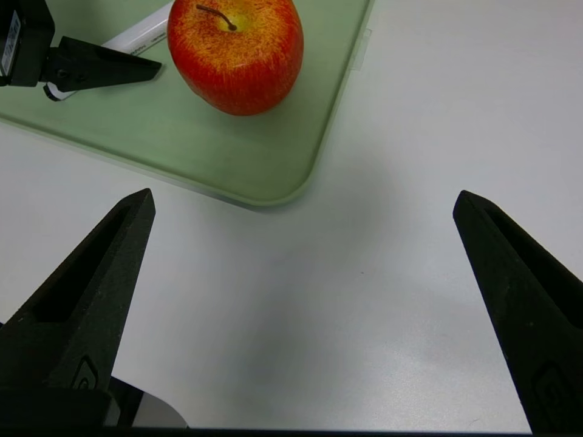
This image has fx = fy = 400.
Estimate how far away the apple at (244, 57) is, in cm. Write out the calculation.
Physical size: about 7.3 cm
Edges: (172, 57), (302, 57)
Apparent size = 302 - 172 = 130 px
Distance = focal length * physical size / apparent size = 400 * 7.3 / 130 = 22.5 cm
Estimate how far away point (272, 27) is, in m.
0.207
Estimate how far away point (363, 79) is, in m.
0.264
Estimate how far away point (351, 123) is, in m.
0.262
